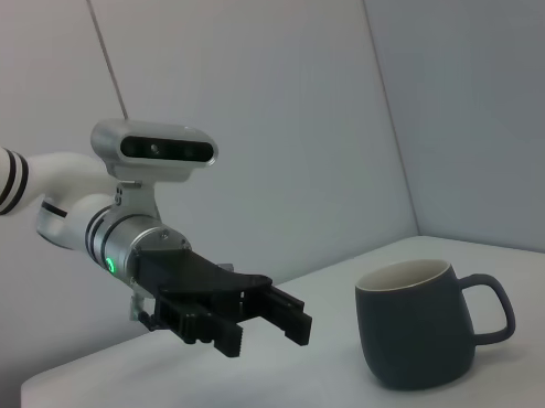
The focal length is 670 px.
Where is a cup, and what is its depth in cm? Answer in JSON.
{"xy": [417, 334], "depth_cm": 52.3}
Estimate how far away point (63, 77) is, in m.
0.838
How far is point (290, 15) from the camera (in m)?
0.931
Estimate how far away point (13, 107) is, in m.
0.822
